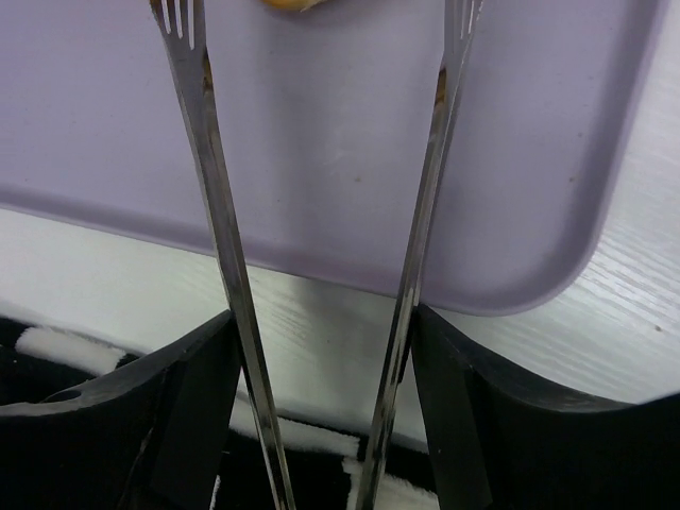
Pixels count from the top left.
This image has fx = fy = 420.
The surface at (16,214) is at a depth of 20.1 cm.
The surface at (160,156) sits 17.3 cm from the camera.
Measured in 3D, the distance from the surface at (388,281) to the surface at (210,300) is 7.8 cm.
The distance from the camera to the surface at (210,300) minus the distance to the surface at (251,23) comes out to 2.7 cm.
Looking through the camera, the surface at (449,180) is about 14.6 cm away.
Relative to the camera, the surface at (388,281) sits at a depth of 15.8 cm.
